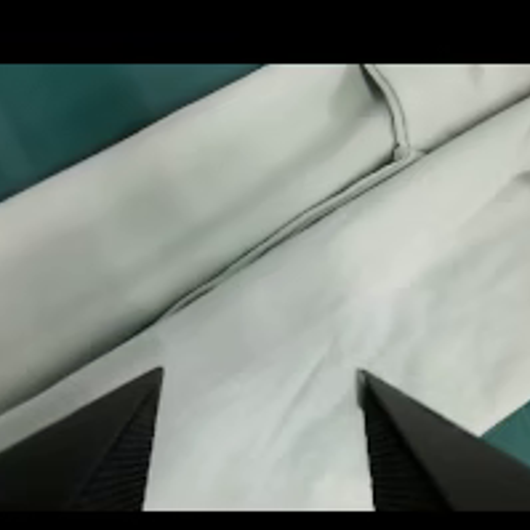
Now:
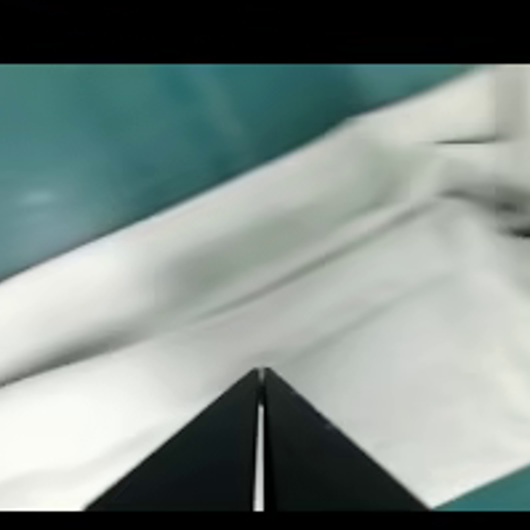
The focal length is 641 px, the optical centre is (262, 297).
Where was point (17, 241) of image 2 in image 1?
out of view
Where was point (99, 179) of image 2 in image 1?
out of view
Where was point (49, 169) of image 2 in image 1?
out of view
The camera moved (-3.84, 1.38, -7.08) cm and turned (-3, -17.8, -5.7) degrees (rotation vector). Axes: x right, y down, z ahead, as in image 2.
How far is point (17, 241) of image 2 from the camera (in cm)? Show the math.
Match in image 1: out of view, so can't triangulate
Depth by eye ~ 28.9 cm
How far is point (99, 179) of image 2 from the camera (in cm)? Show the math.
Match in image 1: out of view, so can't triangulate
Depth by eye ~ 28.8 cm
